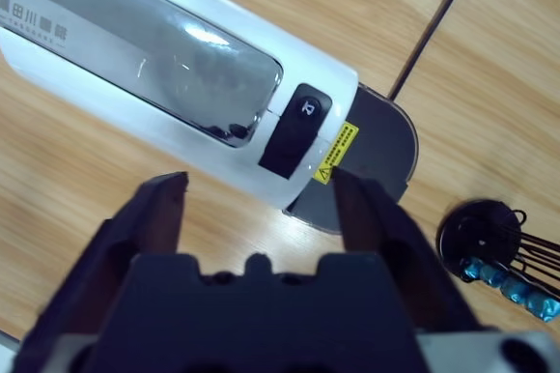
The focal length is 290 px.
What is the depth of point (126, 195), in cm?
37.9
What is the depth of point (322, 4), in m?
0.340
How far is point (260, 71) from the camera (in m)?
0.144
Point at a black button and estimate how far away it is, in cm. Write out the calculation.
Location: (309, 107)
Edge pixels: (308, 96), (311, 120)
Size in the image = √((311 - 308)² + (120 - 96)²) = 24 px
Physical size ≈ 1.2 cm
Distance from the camera = focal length × physical size / size in the image = 290 × 1.2 / 24 = 14.5 cm
